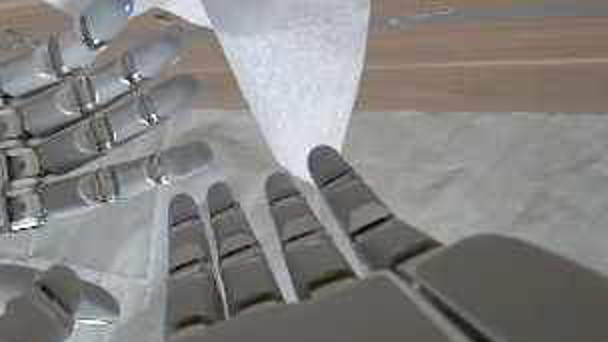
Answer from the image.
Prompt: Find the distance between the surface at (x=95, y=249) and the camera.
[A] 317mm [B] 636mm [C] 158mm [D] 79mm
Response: [B]

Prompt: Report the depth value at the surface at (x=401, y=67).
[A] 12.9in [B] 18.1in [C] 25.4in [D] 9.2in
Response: [B]

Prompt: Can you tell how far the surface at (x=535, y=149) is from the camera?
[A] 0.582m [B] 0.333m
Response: [A]

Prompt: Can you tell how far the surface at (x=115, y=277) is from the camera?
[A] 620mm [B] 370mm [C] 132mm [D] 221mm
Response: [A]

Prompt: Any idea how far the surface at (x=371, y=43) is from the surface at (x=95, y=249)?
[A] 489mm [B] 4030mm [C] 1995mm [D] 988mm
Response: [A]

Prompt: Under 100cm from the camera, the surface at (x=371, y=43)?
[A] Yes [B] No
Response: [A]

